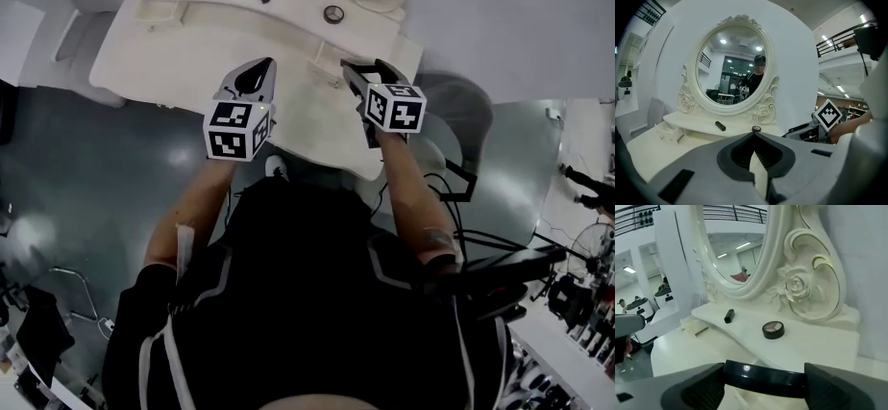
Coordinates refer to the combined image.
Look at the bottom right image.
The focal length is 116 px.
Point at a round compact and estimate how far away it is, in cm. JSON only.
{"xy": [772, 329], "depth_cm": 24.6}
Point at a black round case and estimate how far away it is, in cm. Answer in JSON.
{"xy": [749, 376], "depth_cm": 7.6}
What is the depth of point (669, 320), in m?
1.089
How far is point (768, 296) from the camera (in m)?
0.325
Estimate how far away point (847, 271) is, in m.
0.199
